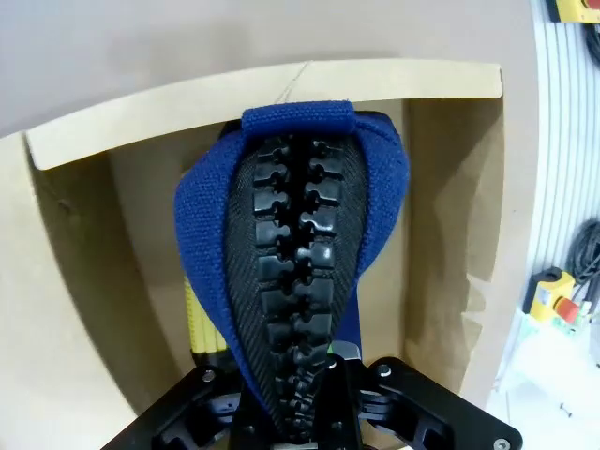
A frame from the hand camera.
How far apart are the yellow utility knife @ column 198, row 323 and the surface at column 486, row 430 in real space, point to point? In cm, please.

~17.4 cm

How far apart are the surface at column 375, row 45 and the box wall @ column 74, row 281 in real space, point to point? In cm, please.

~19.7 cm

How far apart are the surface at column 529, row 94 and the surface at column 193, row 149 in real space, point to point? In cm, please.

~25.2 cm

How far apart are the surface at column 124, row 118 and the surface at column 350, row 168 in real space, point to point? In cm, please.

~6.7 cm

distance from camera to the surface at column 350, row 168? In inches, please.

~3.2 in

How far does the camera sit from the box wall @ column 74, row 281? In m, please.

~0.111 m

